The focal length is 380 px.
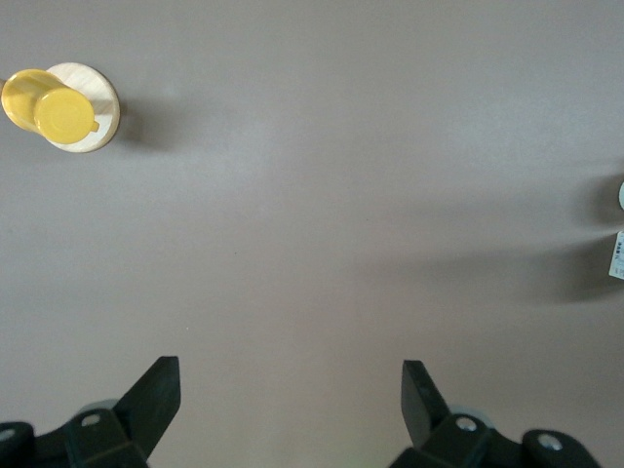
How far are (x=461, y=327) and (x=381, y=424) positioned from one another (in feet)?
0.724

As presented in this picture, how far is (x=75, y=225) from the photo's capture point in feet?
2.006

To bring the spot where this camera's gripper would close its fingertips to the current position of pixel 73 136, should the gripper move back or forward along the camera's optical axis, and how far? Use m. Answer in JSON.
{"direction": "forward", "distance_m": 0.290}

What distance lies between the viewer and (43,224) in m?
0.613

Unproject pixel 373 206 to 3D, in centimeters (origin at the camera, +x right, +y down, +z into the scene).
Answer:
(9.2, -5.0, 59.3)

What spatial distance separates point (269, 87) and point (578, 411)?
74.2cm

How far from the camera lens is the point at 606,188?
1.895 ft

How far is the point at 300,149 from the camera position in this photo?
581 mm

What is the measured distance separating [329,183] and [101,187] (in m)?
0.363

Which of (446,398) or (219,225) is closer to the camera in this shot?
(219,225)

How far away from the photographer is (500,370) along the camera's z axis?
633mm

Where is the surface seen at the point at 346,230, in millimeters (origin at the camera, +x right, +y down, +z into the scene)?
(50, -12, 600)

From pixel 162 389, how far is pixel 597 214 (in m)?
0.675

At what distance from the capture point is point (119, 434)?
99mm

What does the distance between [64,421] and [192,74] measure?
25.28 inches

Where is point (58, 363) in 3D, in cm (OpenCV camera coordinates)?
(-44.7, 21.8, 65.3)

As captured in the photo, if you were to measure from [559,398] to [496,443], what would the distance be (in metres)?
0.683

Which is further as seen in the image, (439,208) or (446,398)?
(446,398)

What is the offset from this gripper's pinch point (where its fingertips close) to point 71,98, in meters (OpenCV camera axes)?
(-0.272, -0.224, 0.271)

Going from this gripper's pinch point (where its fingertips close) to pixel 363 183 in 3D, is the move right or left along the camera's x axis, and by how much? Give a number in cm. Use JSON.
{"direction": "right", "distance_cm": 8.5}

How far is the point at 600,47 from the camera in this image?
0.545 metres

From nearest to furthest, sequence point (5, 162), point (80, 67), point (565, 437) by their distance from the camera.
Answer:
point (565, 437)
point (80, 67)
point (5, 162)

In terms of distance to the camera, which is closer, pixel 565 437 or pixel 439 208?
pixel 565 437

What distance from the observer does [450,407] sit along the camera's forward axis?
0.646 m

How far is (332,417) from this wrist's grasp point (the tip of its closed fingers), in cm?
55.3

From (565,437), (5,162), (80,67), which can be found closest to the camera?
(565,437)

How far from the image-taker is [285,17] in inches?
21.67
